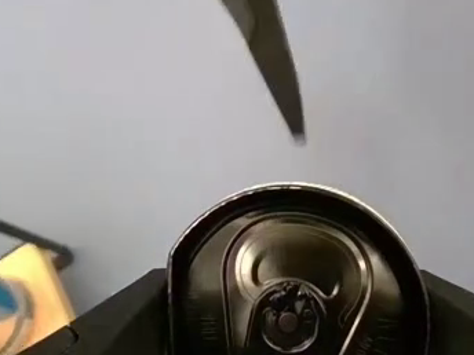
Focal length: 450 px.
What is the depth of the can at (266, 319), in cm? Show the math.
Actual span ≈ 5.4 cm
Opposite edges: (170, 319), (427, 319)
Span in the image = 427 − 170 = 257 px
Distance = focal length × actual span ÷ span in the image = 450 × 5.4 ÷ 257 = 9.5 cm
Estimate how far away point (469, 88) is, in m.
0.35
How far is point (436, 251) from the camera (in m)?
0.32
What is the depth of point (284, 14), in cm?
40.6
